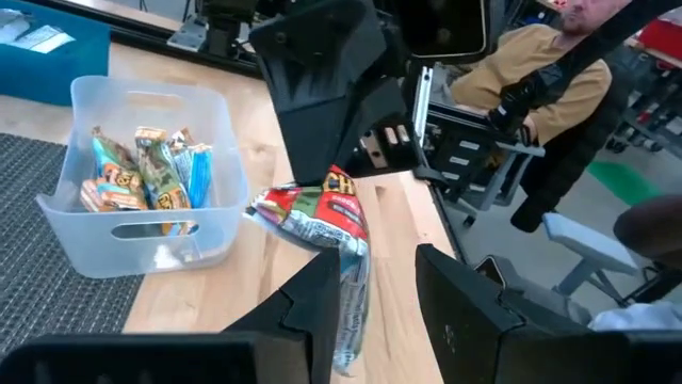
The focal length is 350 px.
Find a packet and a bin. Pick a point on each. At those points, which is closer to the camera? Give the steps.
Packet: pixel (166, 191), depth ≈ 31.6 cm
Bin: pixel (112, 249), depth ≈ 25.3 cm
Compare the depths: 25.3 < 31.6
Closer: bin
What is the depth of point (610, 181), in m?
3.167
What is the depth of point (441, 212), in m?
0.493
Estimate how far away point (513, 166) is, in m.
1.428
